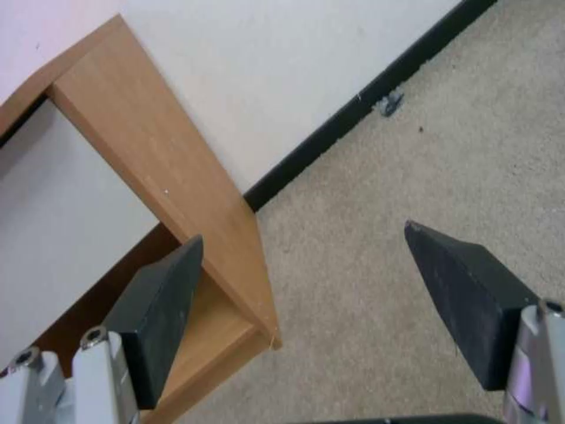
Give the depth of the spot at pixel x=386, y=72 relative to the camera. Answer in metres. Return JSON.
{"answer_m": 0.747}
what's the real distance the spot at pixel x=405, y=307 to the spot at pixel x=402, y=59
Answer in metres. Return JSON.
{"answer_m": 0.514}
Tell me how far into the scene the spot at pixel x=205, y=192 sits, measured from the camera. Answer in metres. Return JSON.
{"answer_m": 0.526}
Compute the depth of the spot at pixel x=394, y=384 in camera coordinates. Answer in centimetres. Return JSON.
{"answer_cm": 41.3}
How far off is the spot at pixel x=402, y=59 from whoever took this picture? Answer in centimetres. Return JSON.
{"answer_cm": 74.5}
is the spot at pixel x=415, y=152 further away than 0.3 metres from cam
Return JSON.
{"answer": true}
